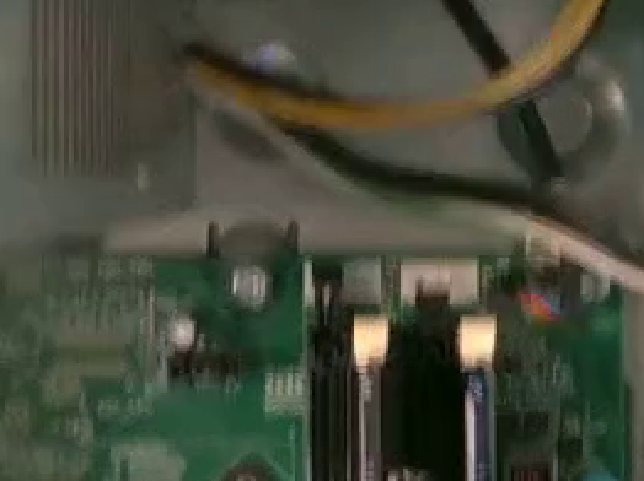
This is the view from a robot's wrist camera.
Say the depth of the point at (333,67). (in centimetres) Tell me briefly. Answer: It's 21.7 cm away.
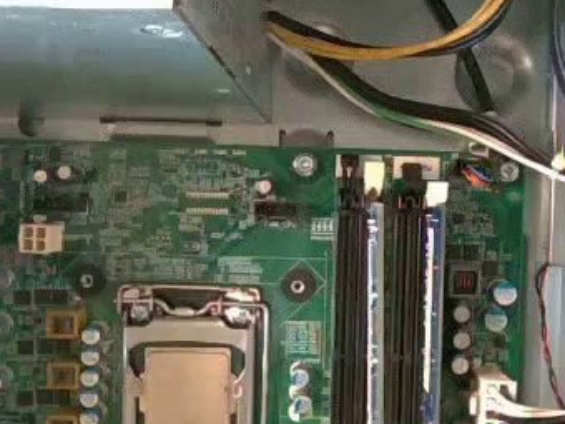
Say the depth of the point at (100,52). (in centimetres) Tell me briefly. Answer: It's 13.1 cm away.
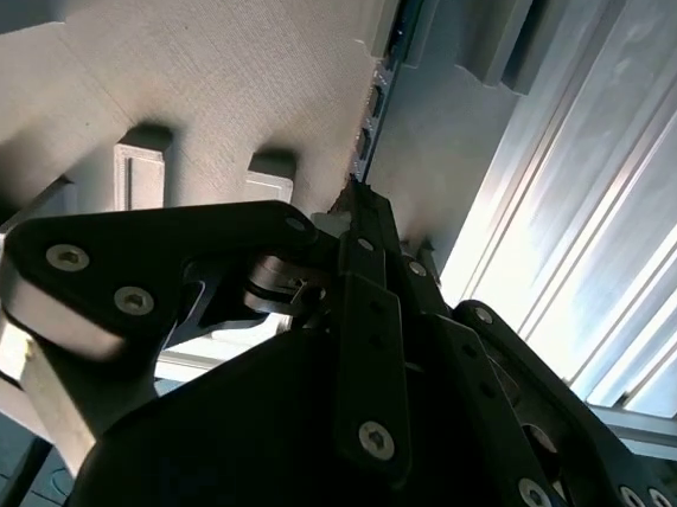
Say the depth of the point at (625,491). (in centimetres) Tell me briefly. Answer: It's 8.2 cm away.
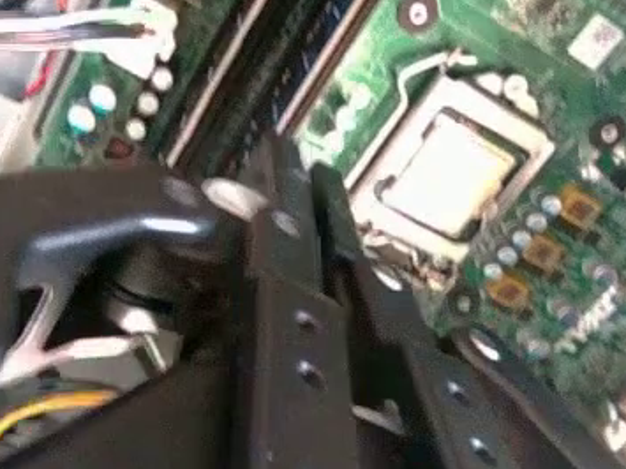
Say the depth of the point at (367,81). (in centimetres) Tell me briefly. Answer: It's 21.6 cm away.
